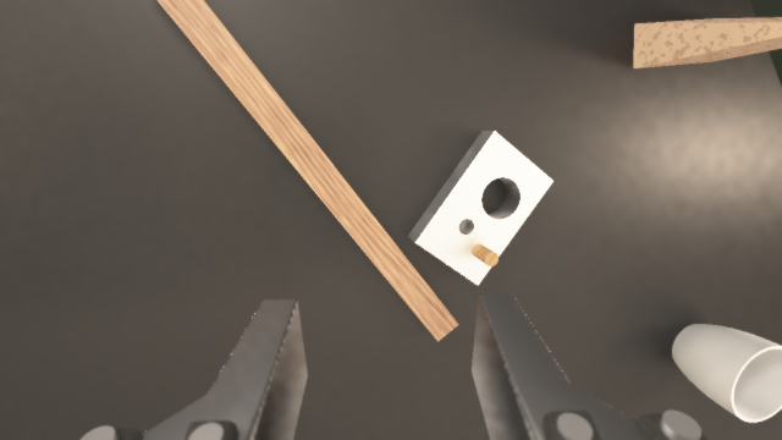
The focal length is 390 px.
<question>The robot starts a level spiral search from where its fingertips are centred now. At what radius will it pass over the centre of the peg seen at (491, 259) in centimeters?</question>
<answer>Roughly 9.0 cm.</answer>
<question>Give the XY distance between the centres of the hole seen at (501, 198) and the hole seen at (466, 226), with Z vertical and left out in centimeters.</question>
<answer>Roughly 2.8 cm.</answer>
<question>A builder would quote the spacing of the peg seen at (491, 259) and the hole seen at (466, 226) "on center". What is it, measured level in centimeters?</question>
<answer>Roughly 1.8 cm.</answer>
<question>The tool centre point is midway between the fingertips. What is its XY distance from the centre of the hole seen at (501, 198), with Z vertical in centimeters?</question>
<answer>Roughly 10.2 cm.</answer>
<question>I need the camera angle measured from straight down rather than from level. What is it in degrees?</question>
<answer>Roughly 17 degrees.</answer>
